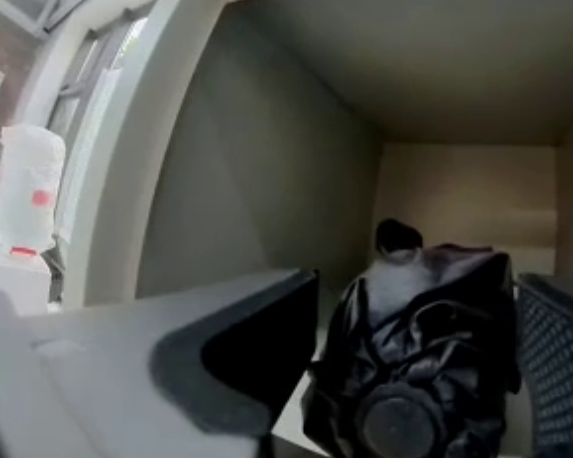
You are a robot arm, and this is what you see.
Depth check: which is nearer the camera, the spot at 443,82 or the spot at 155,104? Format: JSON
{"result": "spot at 155,104"}
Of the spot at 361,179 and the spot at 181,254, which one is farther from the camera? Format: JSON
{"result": "spot at 361,179"}
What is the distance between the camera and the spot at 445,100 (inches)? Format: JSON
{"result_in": 9.9}
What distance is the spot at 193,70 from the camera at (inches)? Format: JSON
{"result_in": 6.2}
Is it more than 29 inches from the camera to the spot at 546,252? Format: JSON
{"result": false}
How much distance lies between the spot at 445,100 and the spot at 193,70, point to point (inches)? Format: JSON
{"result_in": 9.2}
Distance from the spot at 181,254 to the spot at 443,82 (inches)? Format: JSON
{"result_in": 9.5}
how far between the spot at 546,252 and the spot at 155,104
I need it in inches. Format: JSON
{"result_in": 18.3}
